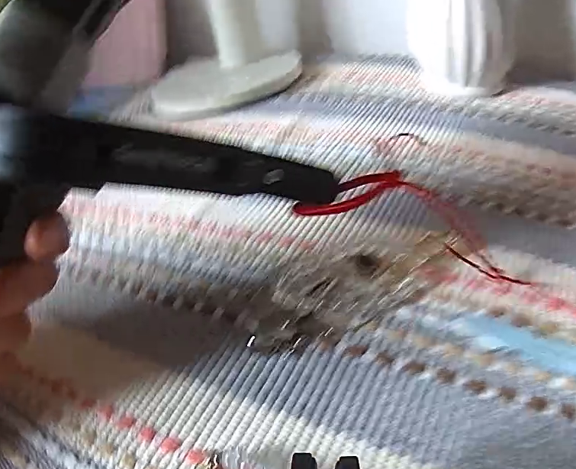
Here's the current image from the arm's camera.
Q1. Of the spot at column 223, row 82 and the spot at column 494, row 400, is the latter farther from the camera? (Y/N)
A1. N.

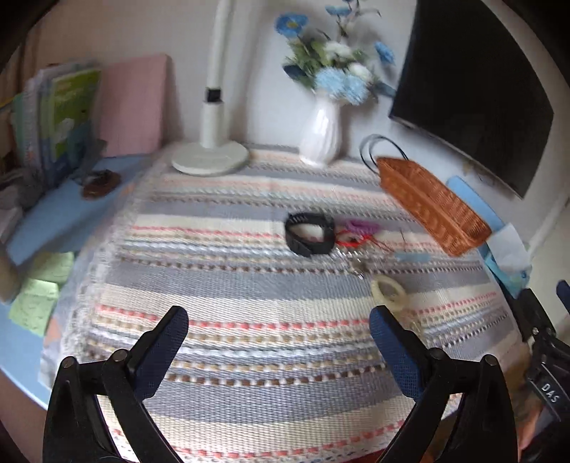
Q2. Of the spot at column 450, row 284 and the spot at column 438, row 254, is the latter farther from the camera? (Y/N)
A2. Y.

